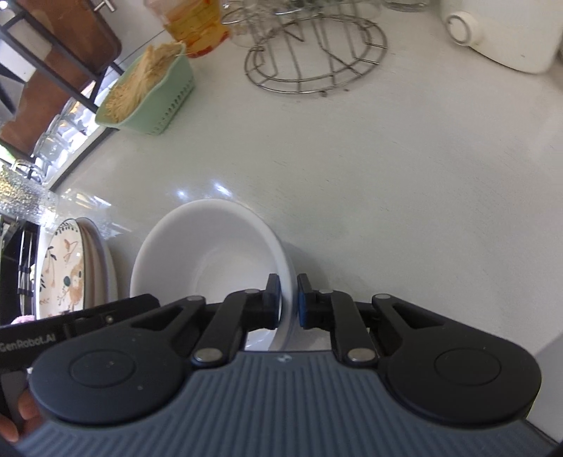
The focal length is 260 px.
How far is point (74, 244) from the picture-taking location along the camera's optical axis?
255 mm

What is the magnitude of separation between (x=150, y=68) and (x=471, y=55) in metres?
0.359

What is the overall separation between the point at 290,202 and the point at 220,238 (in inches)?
2.68

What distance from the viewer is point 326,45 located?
0.834 feet

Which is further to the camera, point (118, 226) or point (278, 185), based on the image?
point (118, 226)

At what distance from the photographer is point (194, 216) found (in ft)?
0.493

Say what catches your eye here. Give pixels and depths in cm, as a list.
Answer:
- counter [404,183]: 18.2 cm

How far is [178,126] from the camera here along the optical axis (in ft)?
0.952

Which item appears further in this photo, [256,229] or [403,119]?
[403,119]

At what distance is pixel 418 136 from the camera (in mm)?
189

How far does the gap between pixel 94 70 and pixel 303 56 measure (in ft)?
1.162

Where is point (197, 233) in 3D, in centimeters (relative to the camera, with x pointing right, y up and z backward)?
(-5.7, -1.2, -16.2)

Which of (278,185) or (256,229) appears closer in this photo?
(256,229)

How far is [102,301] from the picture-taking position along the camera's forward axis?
0.638ft

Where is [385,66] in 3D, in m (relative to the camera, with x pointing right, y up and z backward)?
(0.104, 0.154, -0.222)

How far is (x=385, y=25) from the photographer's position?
0.244m

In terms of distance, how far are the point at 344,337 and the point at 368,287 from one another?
0.112 m

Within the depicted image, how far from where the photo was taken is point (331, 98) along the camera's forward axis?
229 mm
